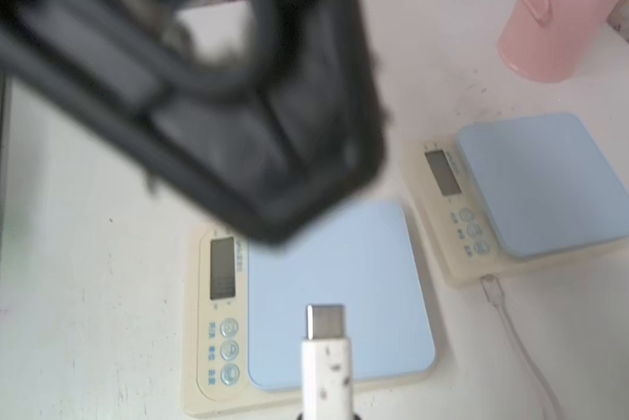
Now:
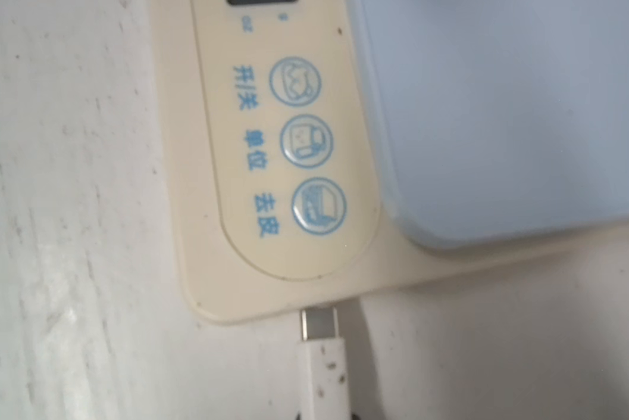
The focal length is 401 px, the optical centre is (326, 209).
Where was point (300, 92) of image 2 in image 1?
[230, 332]
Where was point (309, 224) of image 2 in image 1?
[225, 381]
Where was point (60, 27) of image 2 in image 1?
[141, 315]
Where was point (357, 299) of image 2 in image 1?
[245, 419]
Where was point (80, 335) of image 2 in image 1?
out of view
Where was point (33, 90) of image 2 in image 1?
[130, 341]
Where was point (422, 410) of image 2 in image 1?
out of view
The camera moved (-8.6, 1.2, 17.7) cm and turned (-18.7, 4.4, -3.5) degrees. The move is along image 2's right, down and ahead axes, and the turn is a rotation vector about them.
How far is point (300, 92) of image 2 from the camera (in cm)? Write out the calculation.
Match in image 1: (230, 332)
Lens distortion: small, but non-square pixels can throw off triangulation
Estimated depth ≈ 9.8 cm
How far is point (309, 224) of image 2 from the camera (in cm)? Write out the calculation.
Match in image 1: (225, 381)
Lens distortion: small, but non-square pixels can throw off triangulation
Estimated depth ≈ 9.2 cm
